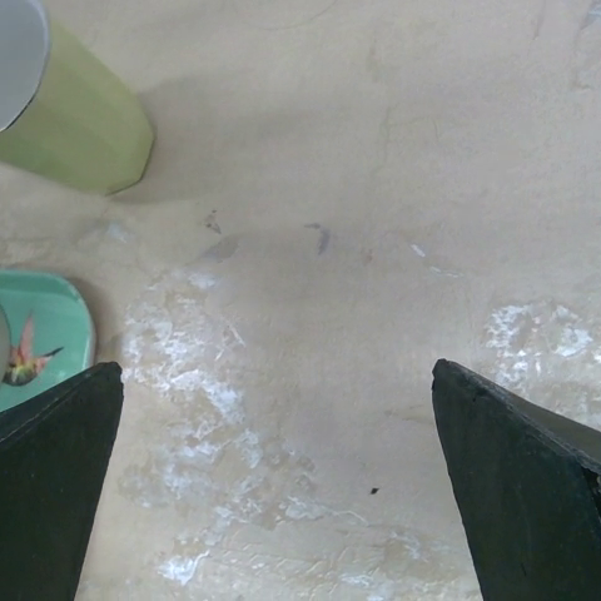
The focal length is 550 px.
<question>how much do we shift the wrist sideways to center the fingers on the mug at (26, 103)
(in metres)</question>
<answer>I'd say 0.115 metres to the left.</answer>
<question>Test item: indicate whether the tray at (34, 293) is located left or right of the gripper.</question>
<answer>Going by the photo, left.</answer>
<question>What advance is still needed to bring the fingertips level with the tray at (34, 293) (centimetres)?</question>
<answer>Close to 18.0 centimetres.</answer>
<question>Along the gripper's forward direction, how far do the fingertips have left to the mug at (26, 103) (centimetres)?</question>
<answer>Around 16.0 centimetres to go.</answer>
